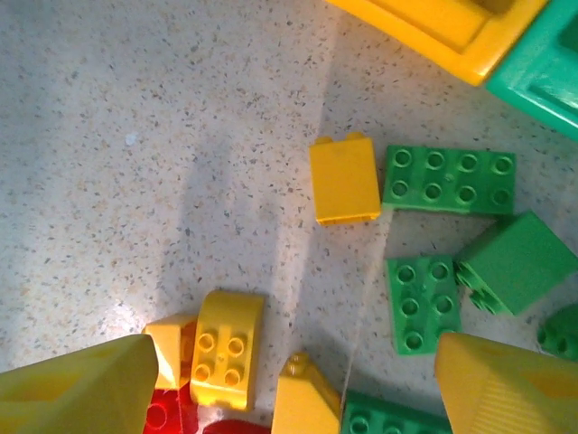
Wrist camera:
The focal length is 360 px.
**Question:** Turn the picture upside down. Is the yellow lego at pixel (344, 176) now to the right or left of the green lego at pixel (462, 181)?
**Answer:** right

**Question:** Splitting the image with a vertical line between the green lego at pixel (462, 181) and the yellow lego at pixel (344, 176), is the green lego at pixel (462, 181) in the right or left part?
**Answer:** right

